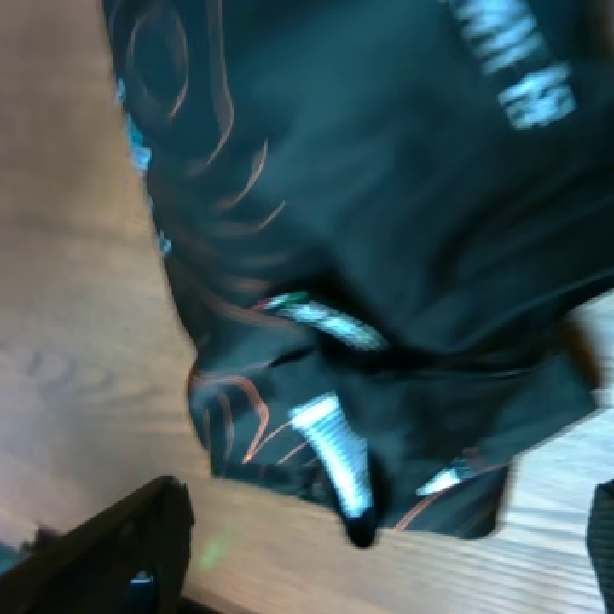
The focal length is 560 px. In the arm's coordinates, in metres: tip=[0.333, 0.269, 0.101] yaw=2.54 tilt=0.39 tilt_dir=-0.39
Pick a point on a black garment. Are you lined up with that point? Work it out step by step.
Black garment: at (384, 144)
Spot straight below the gripper: (486, 318)
Error right in the picture ≈ -0.029 m
Error up in the picture ≈ 0.044 m
Picture right, in the arm's axes = (cos(yaw), sin(yaw)) = (cos(2.54), sin(2.54)) = (-0.824, 0.566)
Picture up, in the arm's axes = (-sin(yaw), cos(yaw)) = (-0.566, -0.824)
Move = error right × picture right + error up × picture up = -0.029 × (-0.824, 0.566) + 0.044 × (-0.566, -0.824) = (-0.001, -0.053) m
New position = tip + move = (0.333, 0.269) + (-0.001, -0.053) = (0.332, 0.216) m
Length of the move = √((-0.001)² + (-0.053)²) = 0.053 m
Lined up (within 0.02 m)? 0.053 ≥ 0.02, so no
